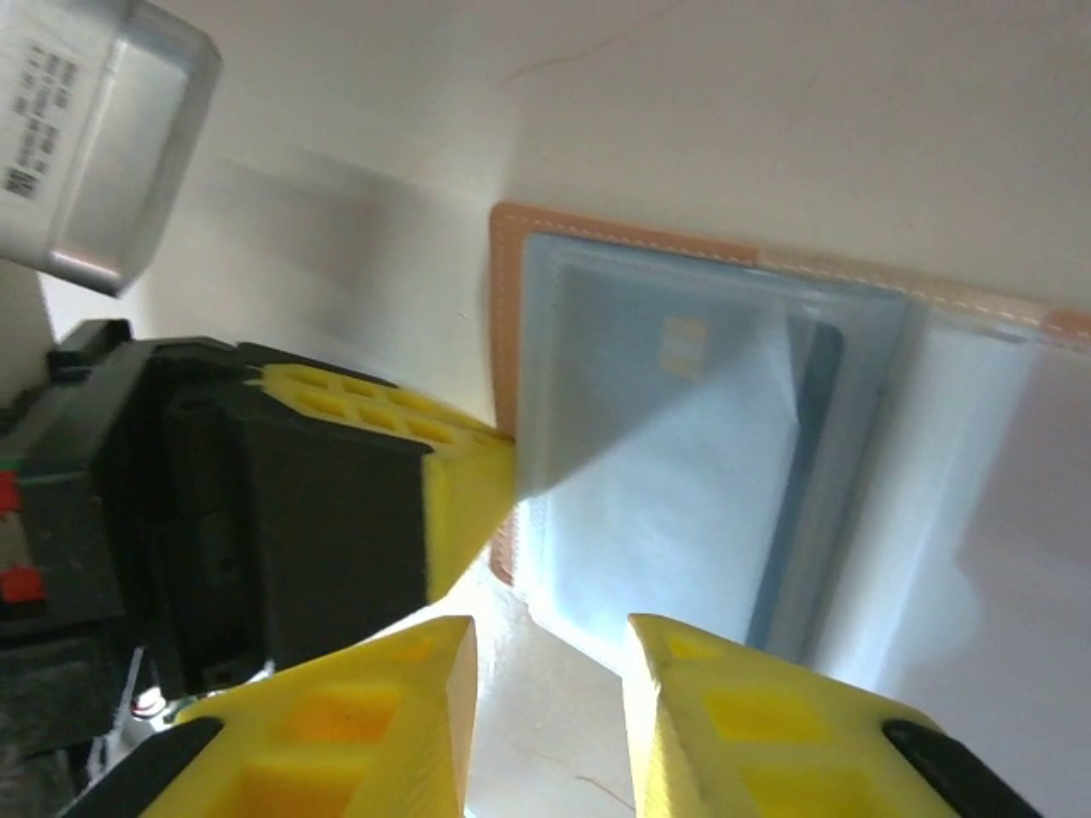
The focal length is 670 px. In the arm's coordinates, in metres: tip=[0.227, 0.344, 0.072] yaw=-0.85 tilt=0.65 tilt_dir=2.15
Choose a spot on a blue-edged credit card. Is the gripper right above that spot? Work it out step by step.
Blue-edged credit card: at (793, 493)
Spot straight below the gripper: (694, 514)
Offset right in the image ≈ 0.018 m
Offset up in the image ≈ 0.010 m
Image right, in the arm's axes = (cos(yaw), sin(yaw)) = (cos(-0.85), sin(-0.85)) = (0.660, -0.751)
Image up, in the arm's axes = (-sin(yaw), cos(yaw)) = (0.751, 0.660)
Move = offset right × image right + offset up × image up = 0.018 × (0.660, -0.751) + 0.010 × (0.751, 0.660) = (0.019, -0.007) m
New position = tip + move = (0.227, 0.344) + (0.019, -0.007) = (0.246, 0.337) m
Distance to move = √(0.019² + (-0.007)²) = 0.02025 m
Lined up (within 0.02 m)? 0.02025 ≥ 0.02, so no
